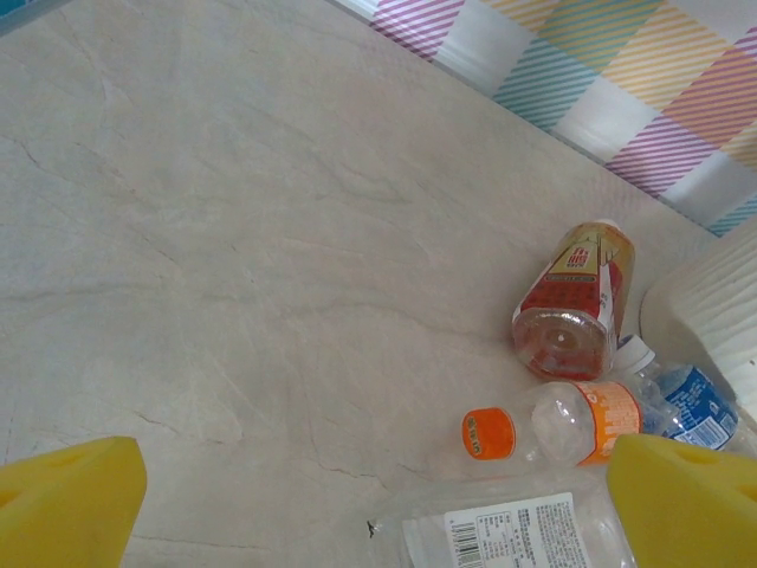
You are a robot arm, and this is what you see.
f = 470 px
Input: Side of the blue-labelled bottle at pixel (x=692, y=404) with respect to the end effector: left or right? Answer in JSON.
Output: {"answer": "right"}
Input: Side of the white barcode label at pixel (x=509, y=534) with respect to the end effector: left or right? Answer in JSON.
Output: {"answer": "right"}
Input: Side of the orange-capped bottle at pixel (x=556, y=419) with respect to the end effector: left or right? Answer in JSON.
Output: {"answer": "right"}
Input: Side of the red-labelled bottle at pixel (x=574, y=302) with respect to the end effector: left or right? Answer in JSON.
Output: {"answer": "right"}
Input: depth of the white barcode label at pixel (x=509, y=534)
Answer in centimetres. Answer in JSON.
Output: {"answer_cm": 23.4}
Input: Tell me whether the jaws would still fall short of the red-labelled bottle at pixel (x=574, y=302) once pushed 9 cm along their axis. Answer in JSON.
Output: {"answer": true}
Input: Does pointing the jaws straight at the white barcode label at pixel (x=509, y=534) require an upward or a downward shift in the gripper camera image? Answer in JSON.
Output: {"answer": "down"}
